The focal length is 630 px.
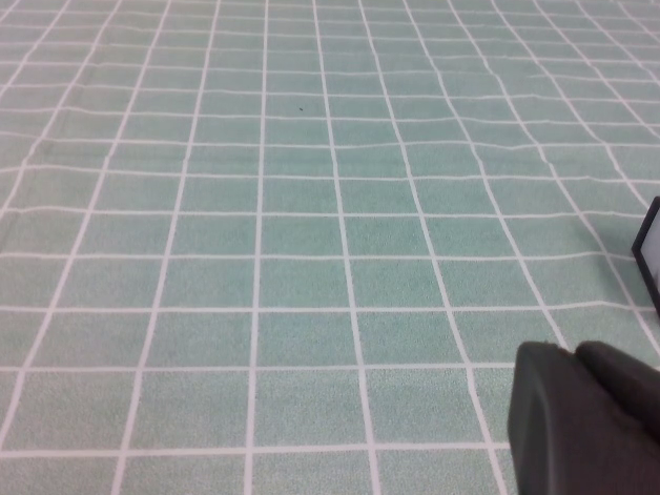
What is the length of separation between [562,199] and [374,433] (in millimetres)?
206

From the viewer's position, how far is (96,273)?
1.009ft

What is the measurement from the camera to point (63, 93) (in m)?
0.454

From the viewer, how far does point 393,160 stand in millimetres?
405

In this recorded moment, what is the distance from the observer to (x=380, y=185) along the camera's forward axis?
382 mm

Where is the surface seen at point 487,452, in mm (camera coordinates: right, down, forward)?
(59, 77, 240)

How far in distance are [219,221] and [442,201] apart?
13.0 cm

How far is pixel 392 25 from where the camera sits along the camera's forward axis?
0.592 m

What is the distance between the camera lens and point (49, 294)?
11.58 inches

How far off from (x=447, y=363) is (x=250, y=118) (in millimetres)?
242

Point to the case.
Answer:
(652, 253)

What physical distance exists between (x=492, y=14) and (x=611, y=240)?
35.8 cm

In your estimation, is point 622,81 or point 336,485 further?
point 622,81

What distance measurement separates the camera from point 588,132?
1.463ft

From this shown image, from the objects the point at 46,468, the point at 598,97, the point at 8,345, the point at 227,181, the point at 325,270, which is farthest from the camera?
the point at 598,97

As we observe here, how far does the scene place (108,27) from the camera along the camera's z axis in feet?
1.818

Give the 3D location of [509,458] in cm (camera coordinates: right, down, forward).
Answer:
(6.7, 7.9, 23.8)

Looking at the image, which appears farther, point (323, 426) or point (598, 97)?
point (598, 97)
